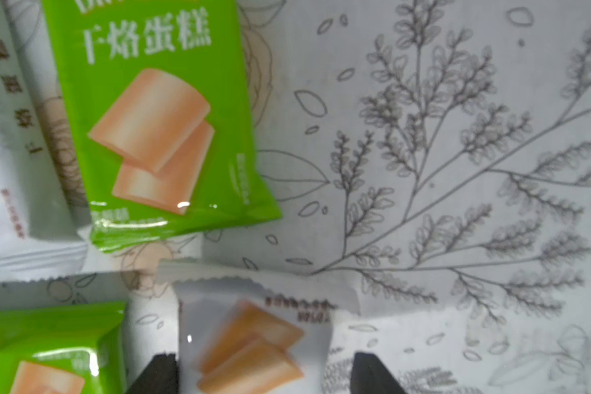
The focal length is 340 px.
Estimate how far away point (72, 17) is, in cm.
7.4
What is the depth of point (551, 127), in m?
0.093
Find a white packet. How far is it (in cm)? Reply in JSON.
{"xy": [253, 344], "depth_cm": 9.1}
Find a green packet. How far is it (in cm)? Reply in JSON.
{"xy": [41, 358], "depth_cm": 9.4}
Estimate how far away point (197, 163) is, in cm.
8.2
